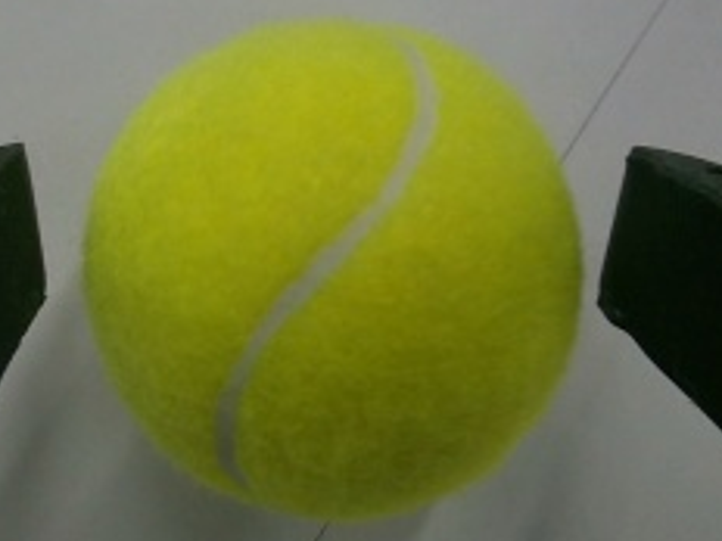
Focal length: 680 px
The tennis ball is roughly 56 mm across.
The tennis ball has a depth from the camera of 64 mm.
